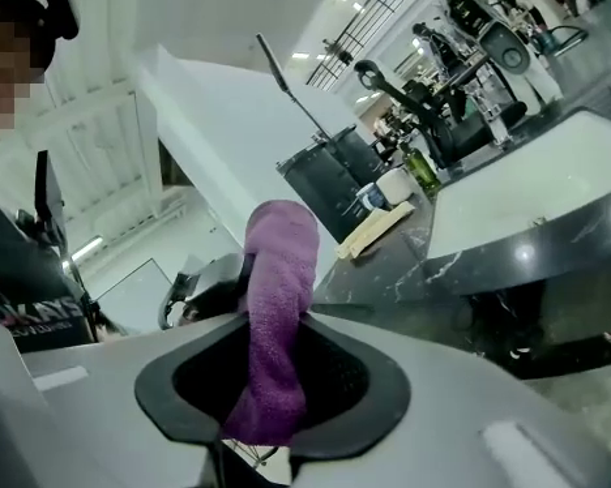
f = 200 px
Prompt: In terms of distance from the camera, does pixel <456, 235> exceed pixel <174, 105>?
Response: No.

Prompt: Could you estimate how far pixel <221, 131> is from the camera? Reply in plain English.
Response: 86.2 cm.

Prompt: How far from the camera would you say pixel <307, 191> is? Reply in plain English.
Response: Somewhere near 132.1 cm.

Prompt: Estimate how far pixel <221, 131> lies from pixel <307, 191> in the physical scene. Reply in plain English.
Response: They're about 67.9 cm apart.

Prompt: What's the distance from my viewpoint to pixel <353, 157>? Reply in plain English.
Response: Looks like 186.9 cm.

